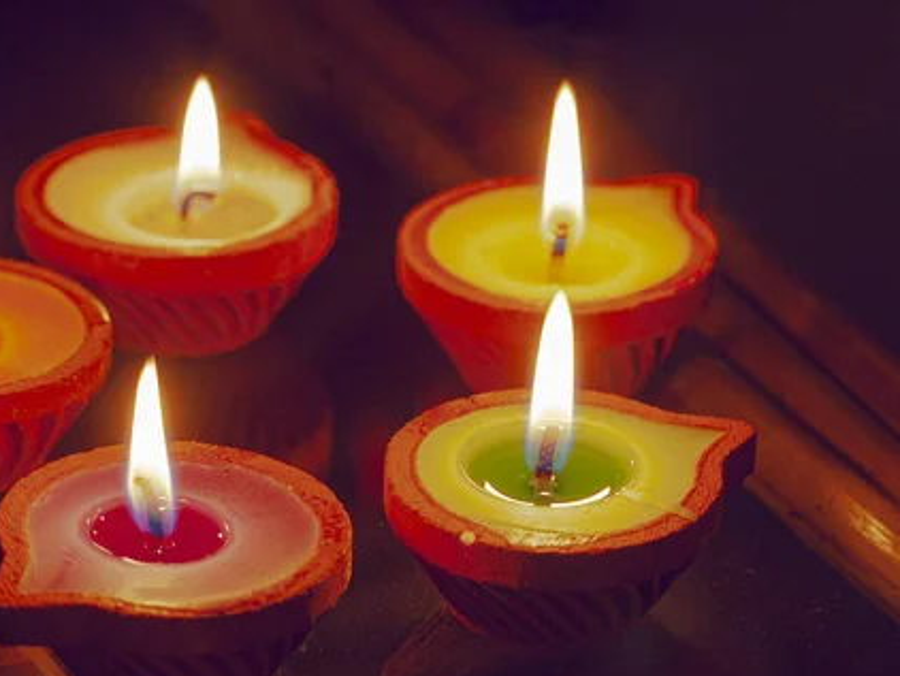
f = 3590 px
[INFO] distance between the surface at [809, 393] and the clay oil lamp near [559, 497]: 10.6 centimeters
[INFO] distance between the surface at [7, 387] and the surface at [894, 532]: 17.0 centimeters
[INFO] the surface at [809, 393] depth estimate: 72.9 centimeters
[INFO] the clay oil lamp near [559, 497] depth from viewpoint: 64.2 centimeters
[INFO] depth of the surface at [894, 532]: 67.9 centimeters
